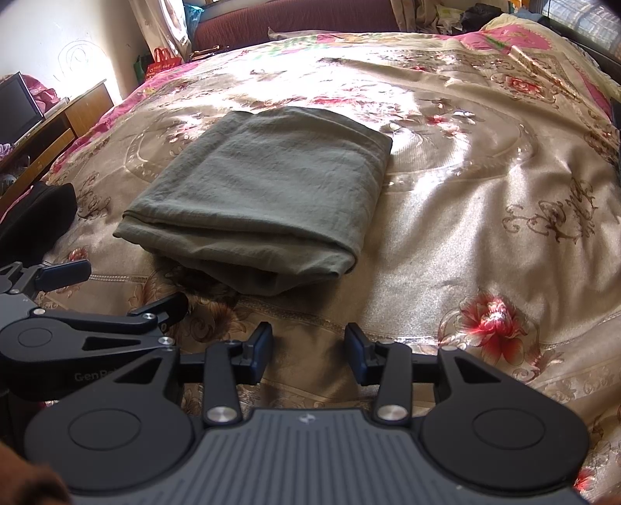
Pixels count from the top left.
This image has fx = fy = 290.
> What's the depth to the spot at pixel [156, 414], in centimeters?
approximately 5.1 cm
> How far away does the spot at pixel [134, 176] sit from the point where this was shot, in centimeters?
approximately 36.7 cm
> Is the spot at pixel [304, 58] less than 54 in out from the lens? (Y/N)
Y
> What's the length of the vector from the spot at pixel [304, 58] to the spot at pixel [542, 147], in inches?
approximately 26.0 in
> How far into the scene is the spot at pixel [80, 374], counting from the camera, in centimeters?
approximately 8.2 cm
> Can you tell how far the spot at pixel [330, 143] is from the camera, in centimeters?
approximately 26.1 cm
